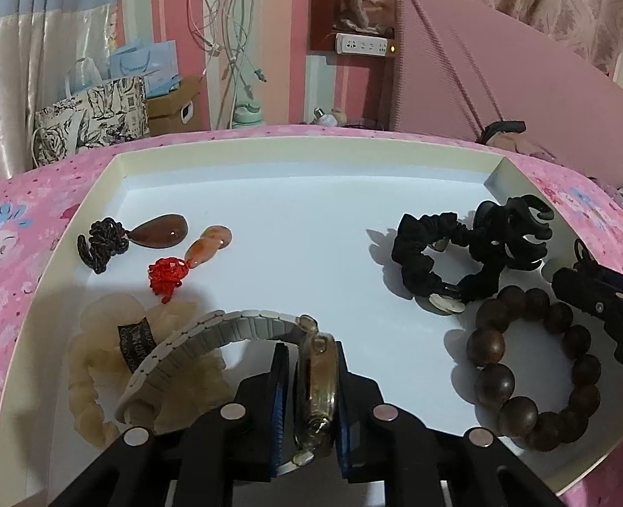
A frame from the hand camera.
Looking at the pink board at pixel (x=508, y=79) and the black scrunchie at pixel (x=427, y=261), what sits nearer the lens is the black scrunchie.
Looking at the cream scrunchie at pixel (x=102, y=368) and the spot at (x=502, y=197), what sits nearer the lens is the cream scrunchie at pixel (x=102, y=368).
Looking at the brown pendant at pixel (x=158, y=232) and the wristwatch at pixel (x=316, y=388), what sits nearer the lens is the wristwatch.
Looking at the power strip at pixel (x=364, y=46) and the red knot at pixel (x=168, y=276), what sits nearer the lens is the red knot.
